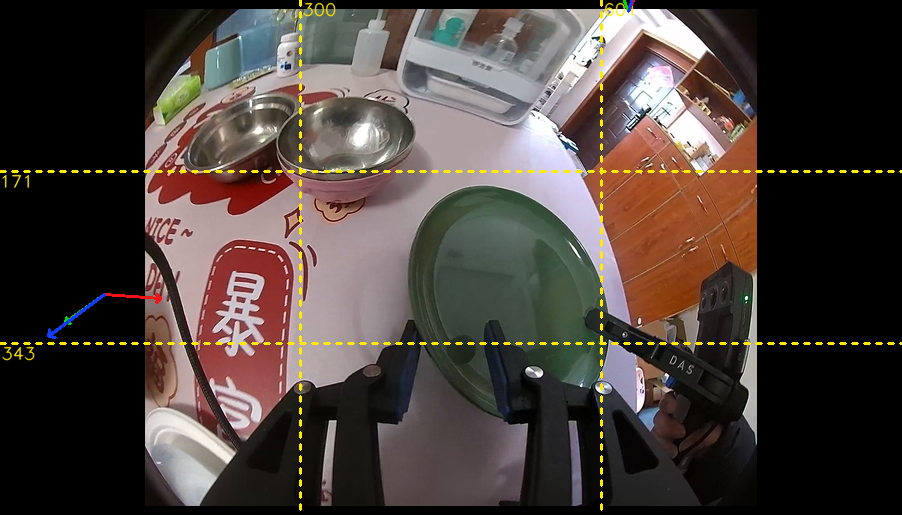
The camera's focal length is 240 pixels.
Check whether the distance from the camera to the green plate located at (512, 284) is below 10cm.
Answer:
No
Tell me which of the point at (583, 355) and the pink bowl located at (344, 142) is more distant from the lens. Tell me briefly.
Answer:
The farther one is the pink bowl located at (344, 142).
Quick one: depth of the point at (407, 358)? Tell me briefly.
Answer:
9.2cm.
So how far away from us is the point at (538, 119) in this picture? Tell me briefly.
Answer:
Its depth is about 48.7cm.
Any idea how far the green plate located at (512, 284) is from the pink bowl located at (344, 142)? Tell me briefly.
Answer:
approx 19.8cm
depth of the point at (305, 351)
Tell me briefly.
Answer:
The depth is 14.1cm.
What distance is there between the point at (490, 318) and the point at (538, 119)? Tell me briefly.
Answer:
It comes to 57.1cm.
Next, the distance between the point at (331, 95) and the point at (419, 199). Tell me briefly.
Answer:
Roughly 27.0cm.
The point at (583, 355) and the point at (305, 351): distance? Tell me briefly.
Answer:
Just about 21.2cm.
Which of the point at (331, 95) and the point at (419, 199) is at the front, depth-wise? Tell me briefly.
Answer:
The point at (419, 199) is the nearer one.
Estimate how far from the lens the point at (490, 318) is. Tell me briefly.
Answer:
Looks like 15.4cm.
